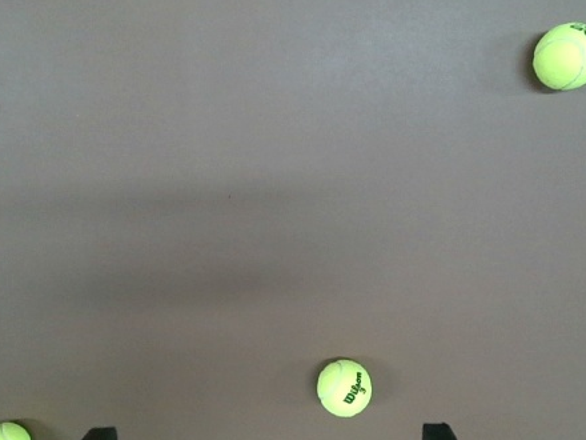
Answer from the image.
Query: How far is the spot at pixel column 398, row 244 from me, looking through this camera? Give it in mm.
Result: 626 mm from the camera.
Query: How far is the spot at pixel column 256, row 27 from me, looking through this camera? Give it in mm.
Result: 582 mm from the camera.
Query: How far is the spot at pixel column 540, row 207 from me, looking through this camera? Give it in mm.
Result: 608 mm from the camera.
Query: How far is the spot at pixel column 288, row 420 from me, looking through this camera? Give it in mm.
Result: 685 mm from the camera.
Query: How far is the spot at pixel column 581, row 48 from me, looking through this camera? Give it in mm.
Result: 516 mm from the camera.
